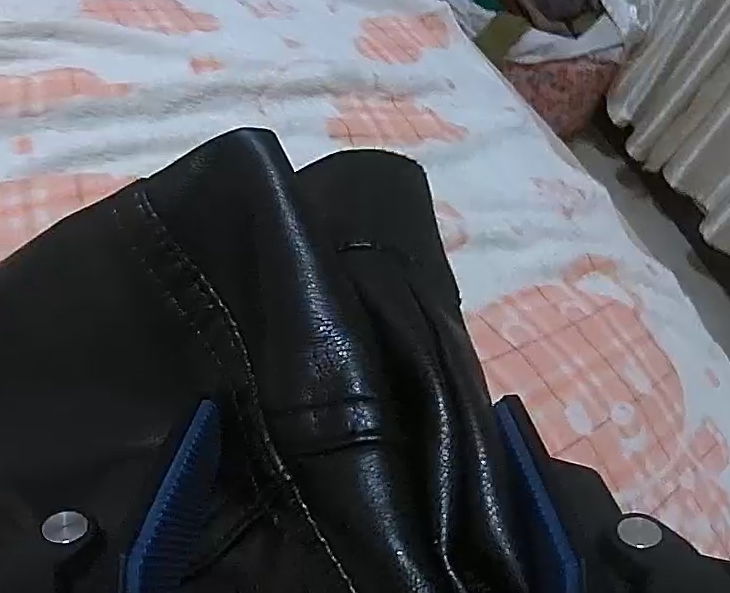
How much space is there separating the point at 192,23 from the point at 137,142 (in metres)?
0.197

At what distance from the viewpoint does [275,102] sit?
0.508 metres

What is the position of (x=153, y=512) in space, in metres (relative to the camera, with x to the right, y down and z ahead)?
(-0.029, 0.030, 0.079)

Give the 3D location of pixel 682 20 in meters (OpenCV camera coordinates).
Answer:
(0.883, -0.749, 1.414)

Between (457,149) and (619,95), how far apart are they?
4.238ft

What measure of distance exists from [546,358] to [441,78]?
1.140 feet

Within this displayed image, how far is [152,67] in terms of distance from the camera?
470mm

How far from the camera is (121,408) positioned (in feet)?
0.409

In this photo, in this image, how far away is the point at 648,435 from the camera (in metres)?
0.453

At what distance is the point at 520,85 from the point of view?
1.501 metres

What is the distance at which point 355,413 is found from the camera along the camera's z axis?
9.6 centimetres

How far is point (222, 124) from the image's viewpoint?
1.532 ft

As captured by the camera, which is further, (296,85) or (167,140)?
(296,85)

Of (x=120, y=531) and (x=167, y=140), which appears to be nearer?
(x=120, y=531)

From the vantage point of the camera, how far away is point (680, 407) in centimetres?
49.2

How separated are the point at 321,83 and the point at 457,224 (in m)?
0.184

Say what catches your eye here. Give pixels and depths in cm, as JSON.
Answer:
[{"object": "black leather garment", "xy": [341, 387], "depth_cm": 9.9}]

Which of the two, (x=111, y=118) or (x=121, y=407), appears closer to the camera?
(x=121, y=407)
